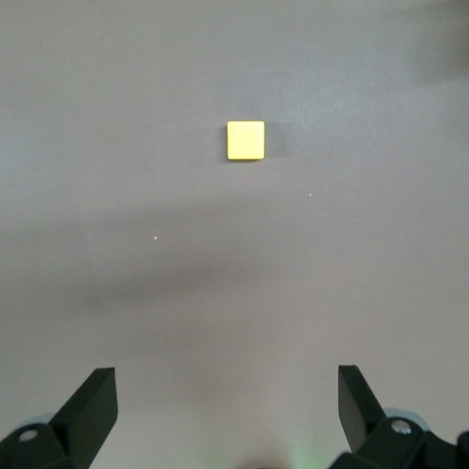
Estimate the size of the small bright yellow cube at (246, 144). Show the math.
Physical size: about 5.0 cm
Endpoints: (246, 121), (246, 159)
Apparent size = 159 - 121 = 38 px
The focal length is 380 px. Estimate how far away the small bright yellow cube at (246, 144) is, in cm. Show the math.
Distance = focal length * physical size / apparent size = 380 * 5.0 / 38 = 50.0 cm
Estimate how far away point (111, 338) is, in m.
0.62
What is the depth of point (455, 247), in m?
0.59
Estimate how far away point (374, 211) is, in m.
0.57
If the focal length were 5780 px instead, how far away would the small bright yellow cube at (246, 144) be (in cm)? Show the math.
Distance = focal length * physical size / apparent size = 5780 * 5.0 / 38 = 760.5 cm
